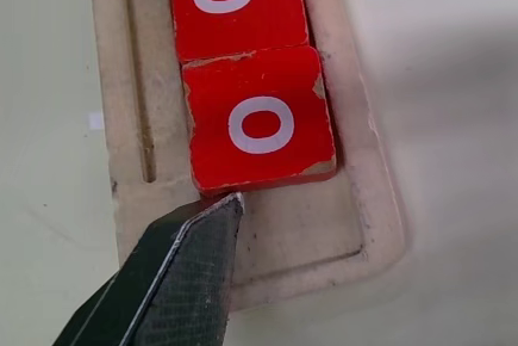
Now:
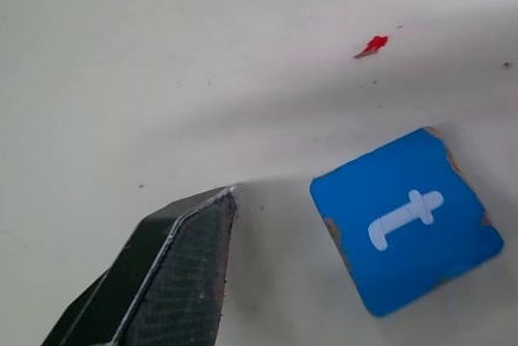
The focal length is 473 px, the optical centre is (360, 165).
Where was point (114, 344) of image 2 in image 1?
on the gripper
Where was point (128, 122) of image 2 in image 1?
out of view
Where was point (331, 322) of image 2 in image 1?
out of view
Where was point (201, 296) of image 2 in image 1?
on the gripper
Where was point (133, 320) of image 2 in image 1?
on the gripper
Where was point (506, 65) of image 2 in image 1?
out of view
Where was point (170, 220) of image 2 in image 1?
on the gripper
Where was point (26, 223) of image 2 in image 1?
out of view
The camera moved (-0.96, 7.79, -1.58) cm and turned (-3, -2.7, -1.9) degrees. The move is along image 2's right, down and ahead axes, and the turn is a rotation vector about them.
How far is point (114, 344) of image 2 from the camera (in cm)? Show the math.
Same point in image 1: it moves with the camera, so can't triangulate
Depth by eye ≈ 5.6 cm
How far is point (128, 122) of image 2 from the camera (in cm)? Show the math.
Same point in image 1: out of view, so can't triangulate
Depth by eye ≈ 11.4 cm
